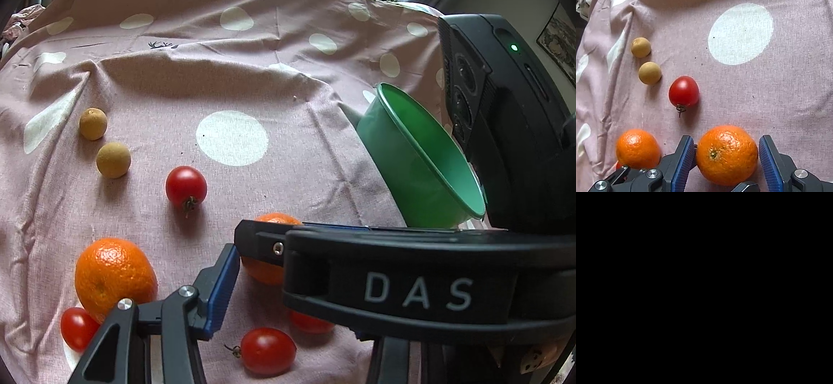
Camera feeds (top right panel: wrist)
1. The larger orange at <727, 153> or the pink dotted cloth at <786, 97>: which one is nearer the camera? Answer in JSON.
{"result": "larger orange"}
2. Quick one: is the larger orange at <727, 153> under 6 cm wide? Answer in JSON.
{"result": true}
